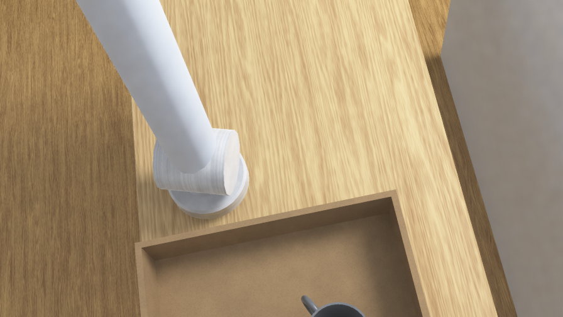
Can you tell if the point at column 352, row 239 is closer to the camera than the point at column 455, row 70? -> Yes.
Say the depth of the point at column 167, row 171. Roughly is fine. Write numbers in words. -> Forty inches.
How far from the camera would you say the point at column 149, row 158 is? Roughly is fine. Write numbers in words. -> Forty-six inches.
